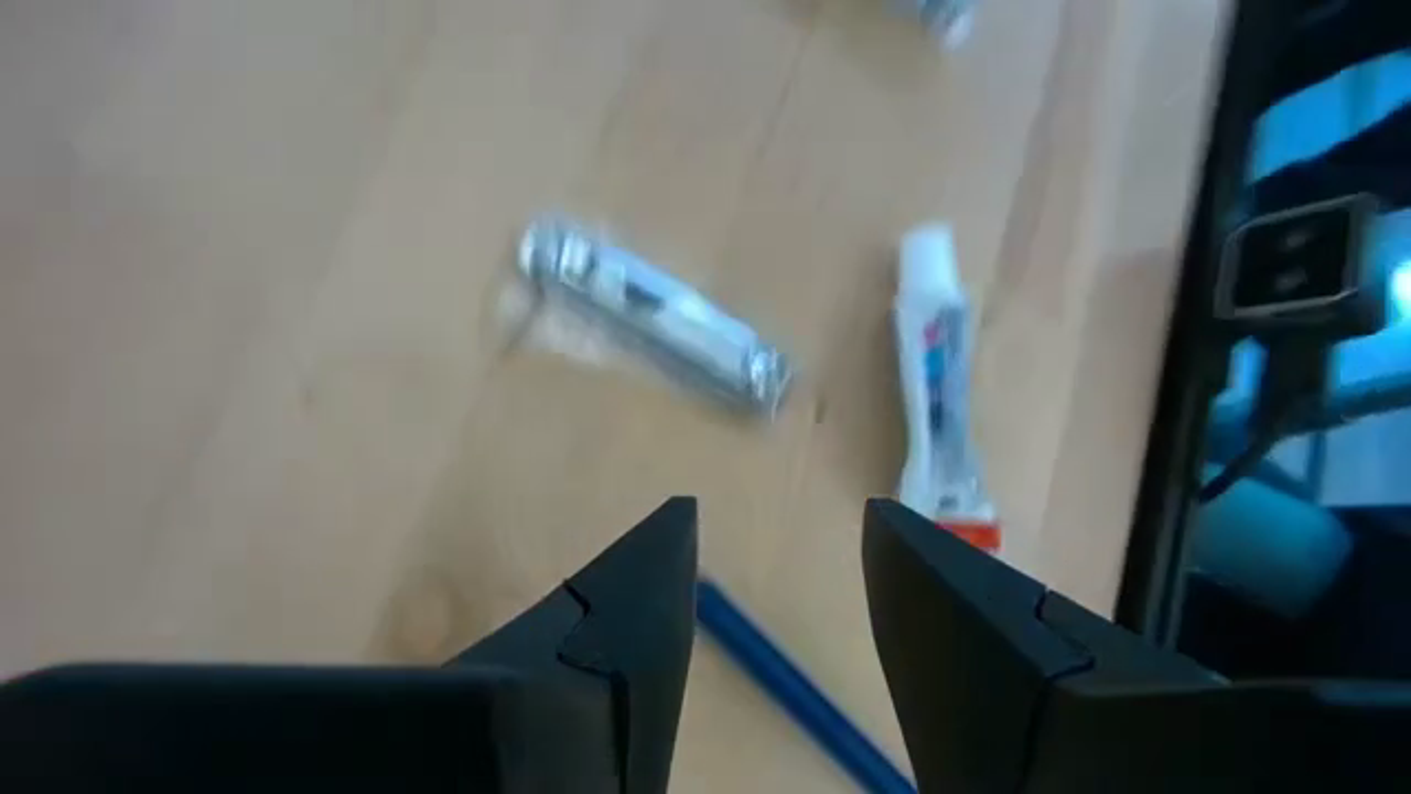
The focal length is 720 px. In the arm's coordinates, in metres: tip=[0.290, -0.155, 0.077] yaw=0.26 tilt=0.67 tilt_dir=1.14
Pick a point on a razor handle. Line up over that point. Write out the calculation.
Razor handle: at (796, 695)
Where the gripper would land: (607, 522)
Offset right in the image ≈ 0.051 m
Offset up in the image ≈ -0.047 m
Image right, in the arm's axes = (cos(yaw), sin(yaw)) = (cos(0.26), sin(0.26)) = (0.966, 0.257)
Image up, in the arm's axes = (-sin(yaw), cos(yaw)) = (-0.257, 0.966)
Move = offset right * image right + offset up * image up = 0.051 * (0.966, 0.257) + (-0.047) * (-0.257, 0.966) = (0.061, -0.032) m
Goal = tip + move = (0.290, -0.155) + (0.061, -0.032) = (0.351, -0.187) m
Length of the move = sqrt(0.061^2 + (-0.032)^2) = 0.069 m
Lined up before the move (within 0.02 m)? 0.069 >= 0.02, so no
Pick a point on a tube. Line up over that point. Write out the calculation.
Tube: at (938, 387)
Where the gripper would land: (607, 522)
Offset right in the image ≈ 0.092 m
Offset up in the image ≈ 0.038 m
Image right, in the arm's axes = (cos(yaw), sin(yaw)) = (cos(0.26), sin(0.26)) = (0.966, 0.257)
Image up, in the arm's axes = (-sin(yaw), cos(yaw)) = (-0.257, 0.966)
Move = offset right * image right + offset up * image up = 0.092 * (0.966, 0.257) + 0.038 * (-0.257, 0.966) = (0.079, 0.060) m
Goal = tip + move = (0.290, -0.155) + (0.079, 0.060) = (0.369, -0.095) m
Length of the move = sqrt(0.079^2 + 0.060^2) = 0.099 m
Lined up before the move (within 0.02 m)? 0.099 >= 0.02, so no
